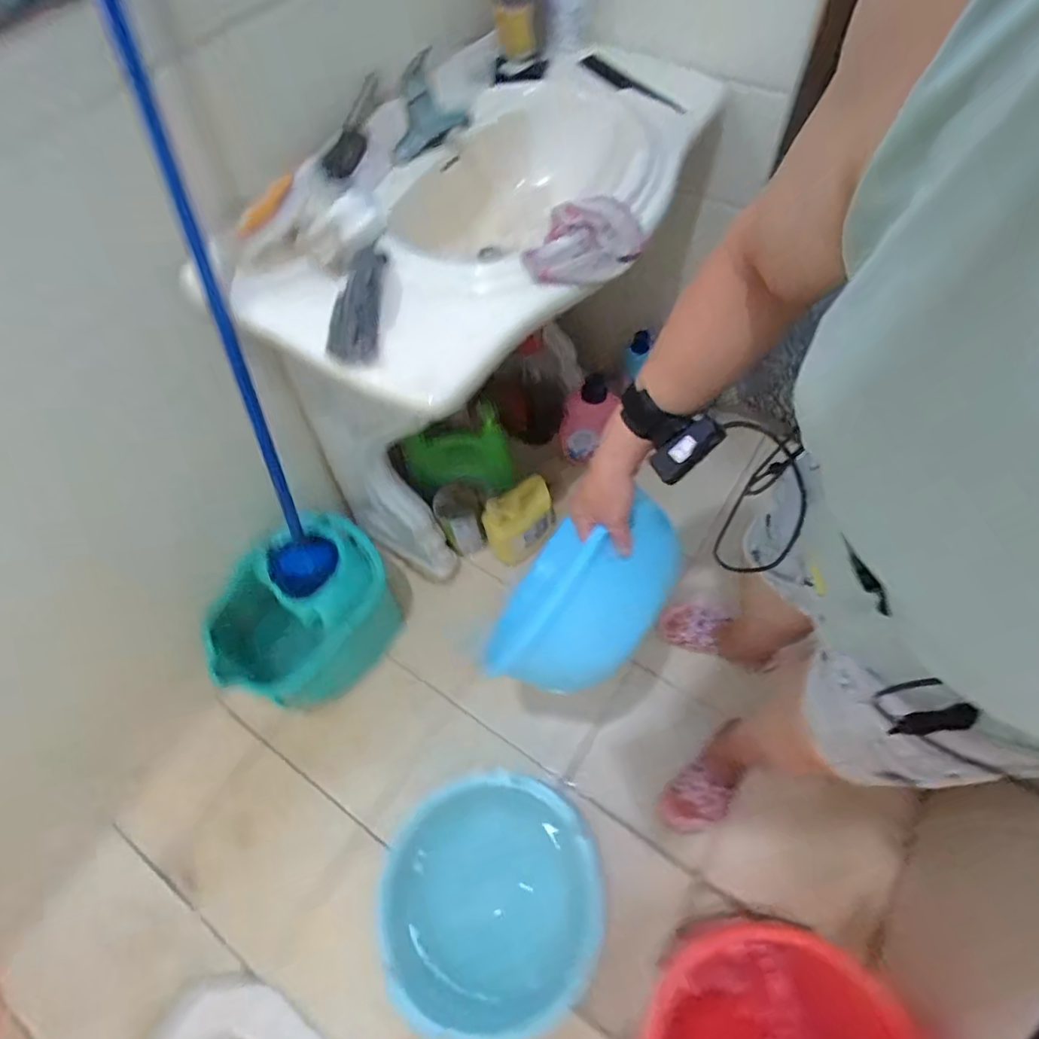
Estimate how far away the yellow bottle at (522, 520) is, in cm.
133.4
